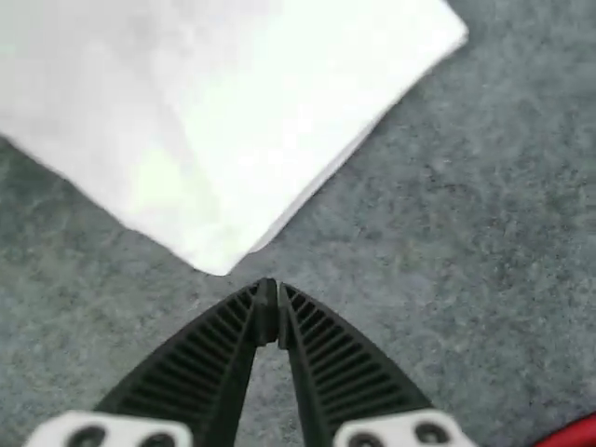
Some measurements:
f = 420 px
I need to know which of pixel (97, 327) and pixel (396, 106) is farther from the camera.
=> Pixel (97, 327).
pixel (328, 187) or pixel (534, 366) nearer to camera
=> Pixel (328, 187).
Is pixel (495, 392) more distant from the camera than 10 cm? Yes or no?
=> Yes.
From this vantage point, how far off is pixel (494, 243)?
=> 21.2 cm.
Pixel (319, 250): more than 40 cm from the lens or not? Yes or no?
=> No.
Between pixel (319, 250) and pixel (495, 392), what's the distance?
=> 14.0 cm.
